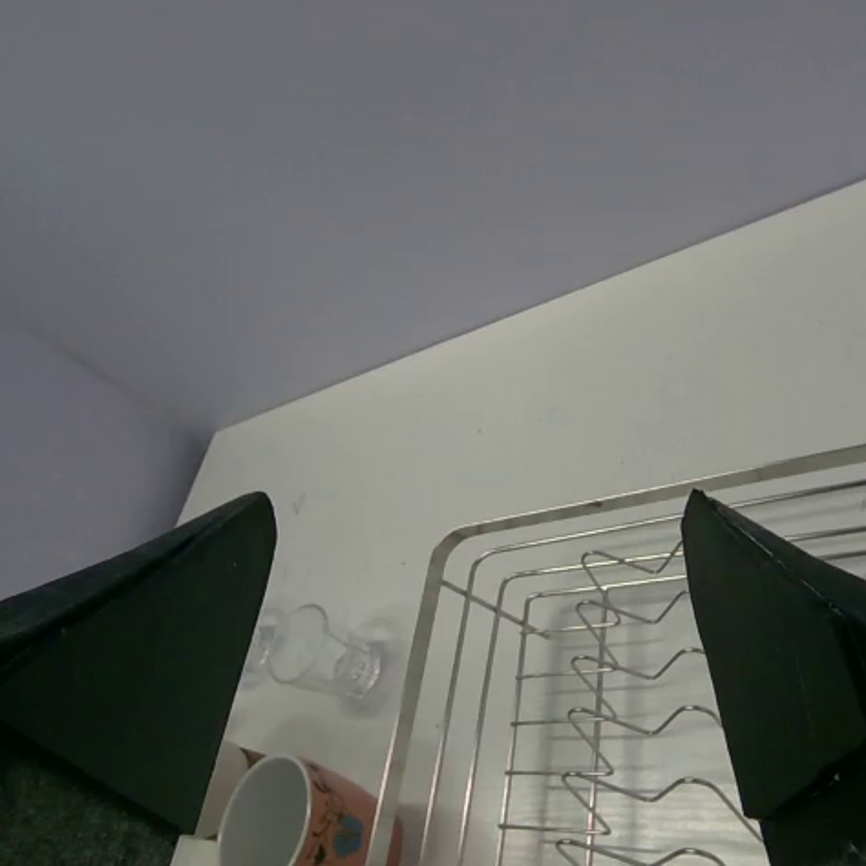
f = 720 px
Operator: Suppose the terracotta mug seen at column 276, row 793 is slid to the right in the camera's view while the gripper stays still. Relative to the gripper, is the terracotta mug seen at column 276, row 793 moving away from it or toward it?
Robot: toward it
Operator: Suppose a camera move to centre the terracotta mug seen at column 276, row 793 is too small. Which side of centre will the terracotta mug seen at column 276, row 793 still be on, left or right?
Robot: left
Operator: To push the rack seen at column 569, row 746 off the nearer of the photo's left and right edges, which side of it do I poke, right or left?
Robot: left
